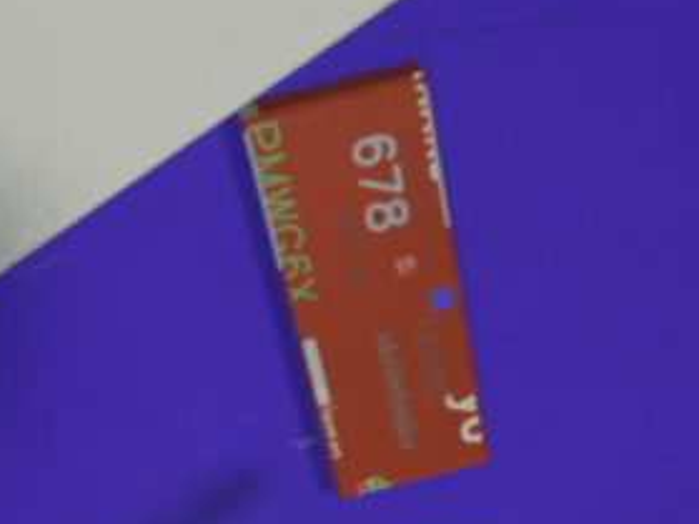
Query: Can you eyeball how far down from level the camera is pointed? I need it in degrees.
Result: 64°
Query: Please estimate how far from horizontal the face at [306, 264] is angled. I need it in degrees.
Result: 0°
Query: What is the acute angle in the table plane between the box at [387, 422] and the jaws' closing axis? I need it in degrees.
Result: 78°
